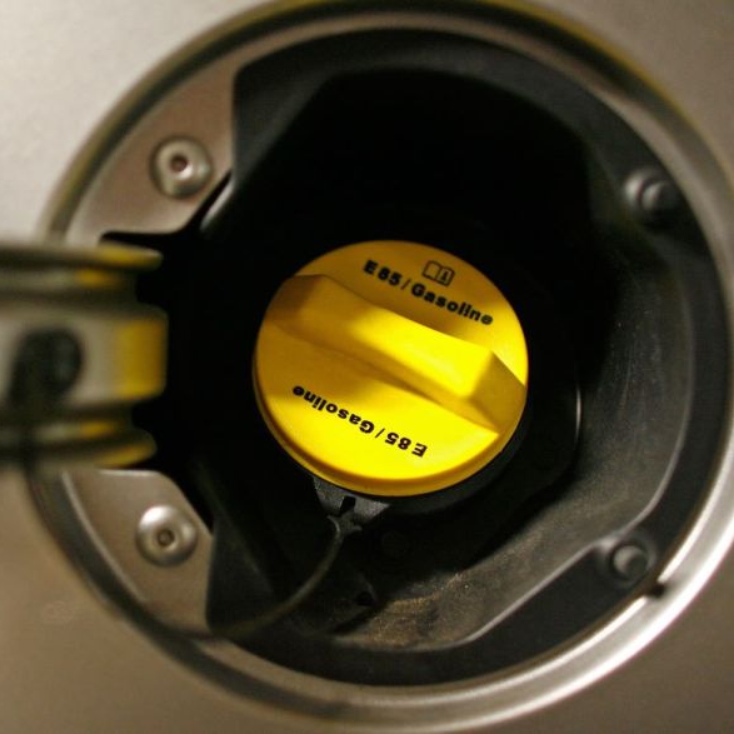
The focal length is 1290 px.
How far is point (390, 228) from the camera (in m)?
0.365
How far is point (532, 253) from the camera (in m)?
0.359
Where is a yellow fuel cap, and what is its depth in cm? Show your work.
Location: (390, 369)
Opposite edges: (258, 346), (525, 389)
Size in pixels = √((525 - 258)² + (389 - 346)²) = 270 px
True size ≈ 7.4 cm
Distance = focal length · true size / size in pixels = 1290 · 7.4 / 270 = 35.4 cm
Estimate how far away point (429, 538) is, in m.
0.354
